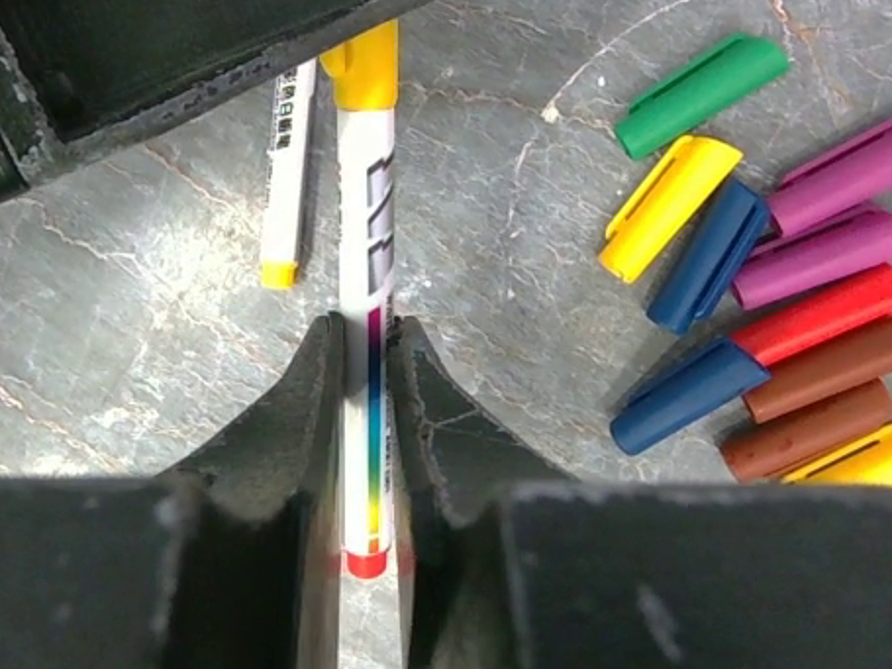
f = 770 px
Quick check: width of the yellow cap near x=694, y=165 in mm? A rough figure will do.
15

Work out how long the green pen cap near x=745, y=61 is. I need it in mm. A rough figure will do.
41

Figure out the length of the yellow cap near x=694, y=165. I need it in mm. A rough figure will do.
40

